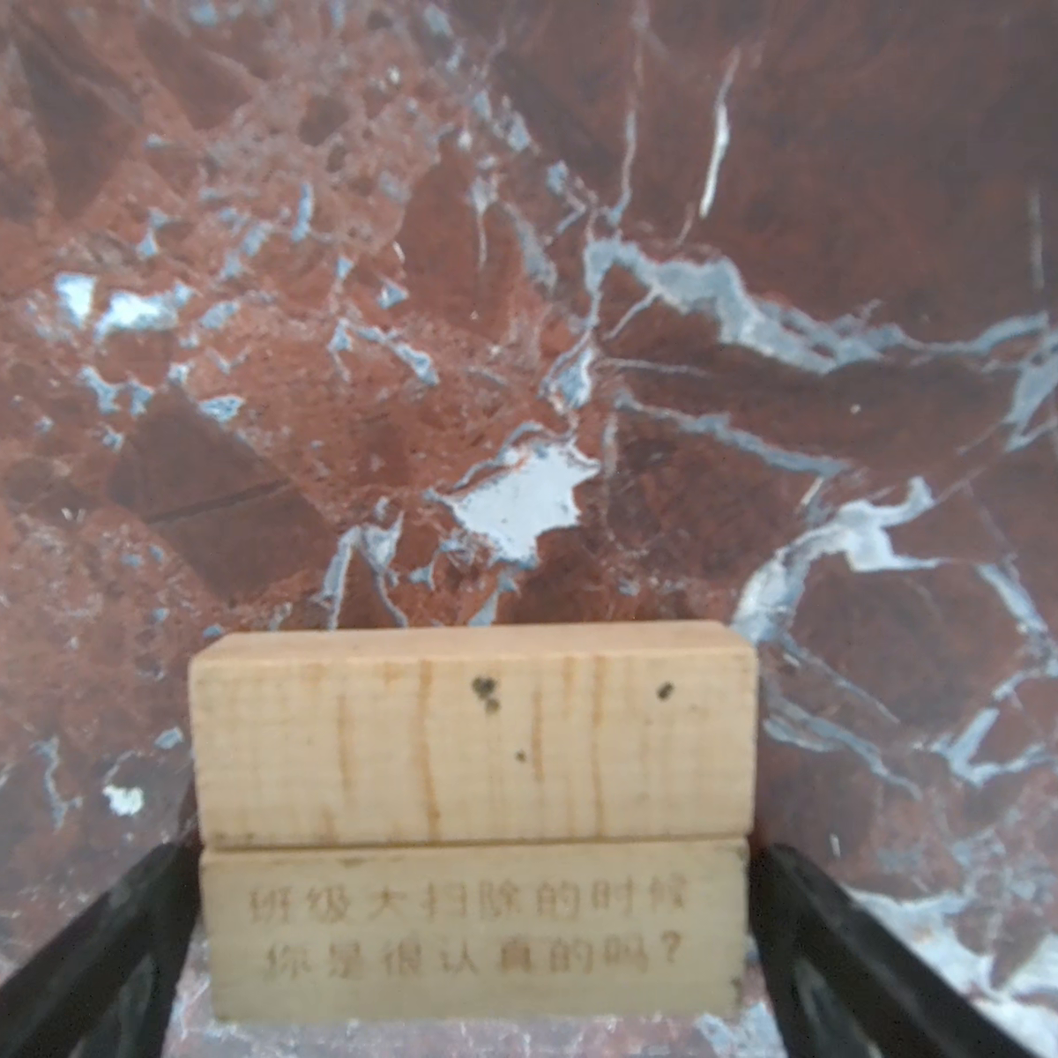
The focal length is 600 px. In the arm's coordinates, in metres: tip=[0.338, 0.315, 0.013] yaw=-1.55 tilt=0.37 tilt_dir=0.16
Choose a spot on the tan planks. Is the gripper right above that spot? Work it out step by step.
Tan planks: at (471, 741)
Where the gripper would land: (459, 874)
Gap right in the image ≈ 0.003 m
Gap up in the image ≈ 0.025 m
Image right, in the arm's axes = (cos(yaw), sin(yaw)) = (cos(-1.55), sin(-1.55)) = (0.021, -1.000)
Image up, in the arm's axes = (-sin(yaw), cos(yaw)) = (1.000, 0.021)
Move = gap right × image right + gap up × image up = 0.003 × (0.021, -1.000) + 0.025 × (1.000, 0.021) = (0.025, -0.002) m
Target = tip + move = (0.338, 0.315) + (0.025, -0.002) = (0.363, 0.313) m
Length of the move = √(0.025² + (-0.002)²) = 0.025 m
Lined up (within 0.02 m)? 0.025 ≥ 0.02, so no
